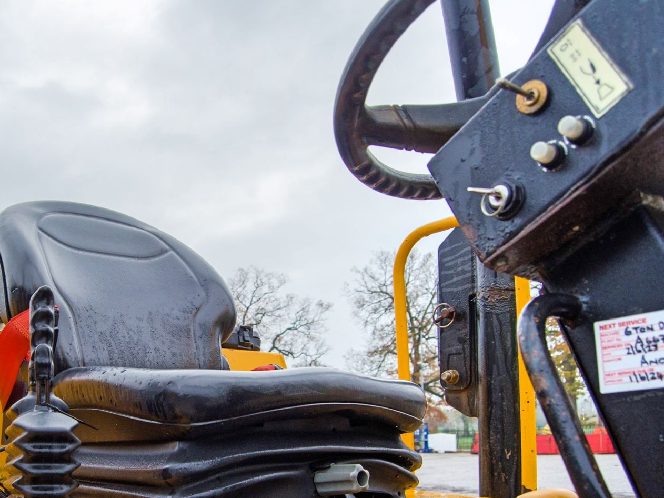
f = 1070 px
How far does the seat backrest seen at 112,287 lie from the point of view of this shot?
Around 184.7 cm.
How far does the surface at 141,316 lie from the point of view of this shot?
Around 184.8 cm.
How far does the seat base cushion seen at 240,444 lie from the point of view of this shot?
Around 142.7 cm.
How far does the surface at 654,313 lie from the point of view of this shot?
Around 102.1 cm.
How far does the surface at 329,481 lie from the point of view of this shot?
Around 144.6 cm.
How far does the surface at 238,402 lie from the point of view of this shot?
Around 139.3 cm.
